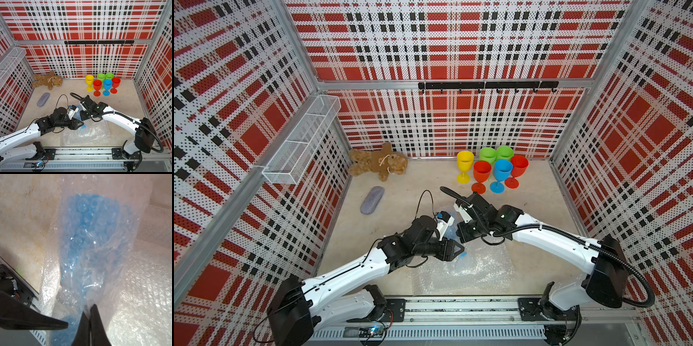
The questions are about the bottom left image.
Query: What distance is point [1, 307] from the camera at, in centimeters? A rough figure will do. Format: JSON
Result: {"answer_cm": 9}
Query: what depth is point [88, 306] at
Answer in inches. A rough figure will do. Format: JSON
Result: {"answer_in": 4}
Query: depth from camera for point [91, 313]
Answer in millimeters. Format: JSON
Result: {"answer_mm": 81}
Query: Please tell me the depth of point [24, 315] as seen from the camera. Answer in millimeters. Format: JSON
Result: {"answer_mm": 95}
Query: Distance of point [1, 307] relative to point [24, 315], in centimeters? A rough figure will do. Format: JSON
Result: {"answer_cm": 2}
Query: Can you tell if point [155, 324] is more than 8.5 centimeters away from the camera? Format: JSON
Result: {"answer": true}
